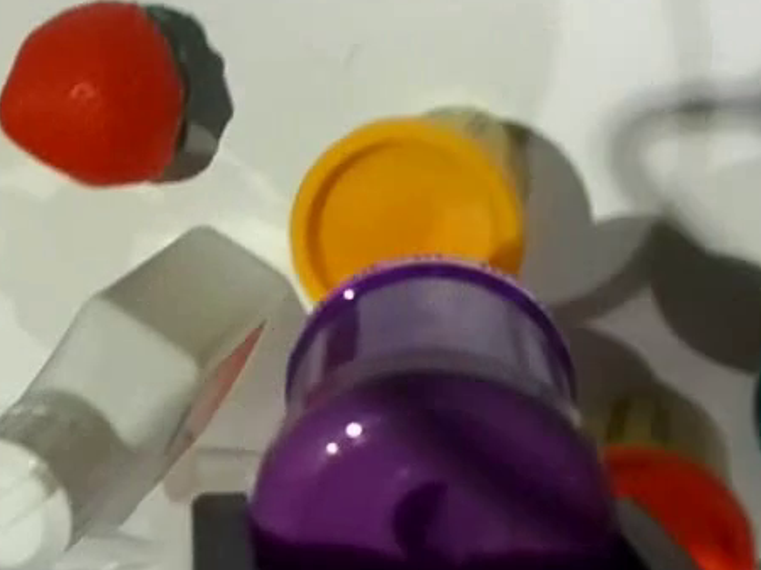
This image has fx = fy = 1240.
### Which half of the picture (left or right) would you mask so that the strawberry seen at (90, 110) disappears?
Left

### If this photo were flipped top-to-bottom, on which side of centre would the strawberry seen at (90, 110) be: right or left?
Left

